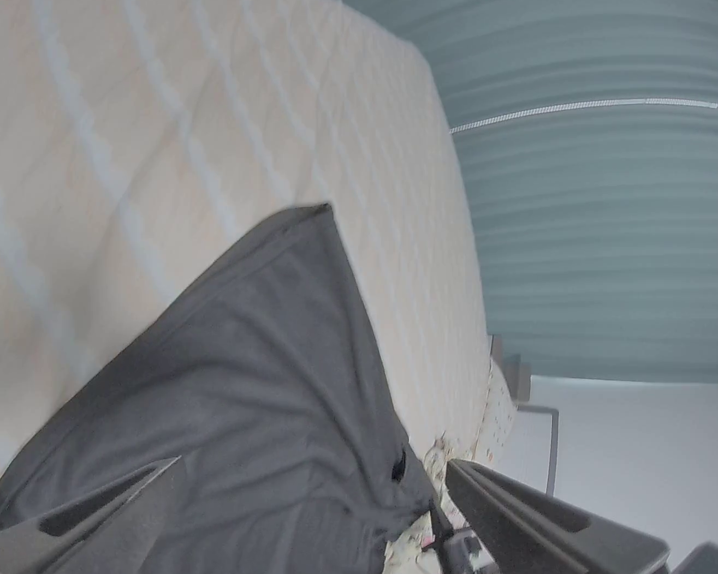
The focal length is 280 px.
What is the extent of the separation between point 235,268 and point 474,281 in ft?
3.756

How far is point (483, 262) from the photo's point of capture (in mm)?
1685

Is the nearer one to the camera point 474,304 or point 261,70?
point 261,70

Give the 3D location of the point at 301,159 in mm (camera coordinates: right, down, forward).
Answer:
(-61, -146, 306)

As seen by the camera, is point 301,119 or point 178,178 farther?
point 301,119

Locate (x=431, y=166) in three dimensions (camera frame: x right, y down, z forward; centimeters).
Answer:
(20.2, -33.2, 76.4)

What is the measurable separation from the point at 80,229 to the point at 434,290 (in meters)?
0.662

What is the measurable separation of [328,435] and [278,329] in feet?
0.497

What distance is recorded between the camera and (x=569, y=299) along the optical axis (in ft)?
5.028

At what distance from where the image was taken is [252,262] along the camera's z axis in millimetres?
232

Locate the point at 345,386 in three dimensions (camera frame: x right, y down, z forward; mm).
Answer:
(-15, 122, 336)

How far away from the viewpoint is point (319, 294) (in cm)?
30.1

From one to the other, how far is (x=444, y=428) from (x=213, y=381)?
2.467 feet

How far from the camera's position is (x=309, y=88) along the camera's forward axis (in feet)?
1.084

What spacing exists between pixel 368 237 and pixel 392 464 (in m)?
0.389

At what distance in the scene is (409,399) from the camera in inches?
20.78

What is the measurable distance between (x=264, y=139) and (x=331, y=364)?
9.89 inches

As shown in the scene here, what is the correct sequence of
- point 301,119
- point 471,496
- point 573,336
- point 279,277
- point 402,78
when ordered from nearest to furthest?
point 471,496, point 279,277, point 301,119, point 402,78, point 573,336

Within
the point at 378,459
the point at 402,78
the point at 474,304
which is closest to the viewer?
the point at 378,459

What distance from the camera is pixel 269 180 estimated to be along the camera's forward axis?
26.4 cm

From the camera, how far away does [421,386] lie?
584 millimetres

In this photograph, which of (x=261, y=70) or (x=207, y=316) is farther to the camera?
(x=261, y=70)

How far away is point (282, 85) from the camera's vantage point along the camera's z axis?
28.9cm
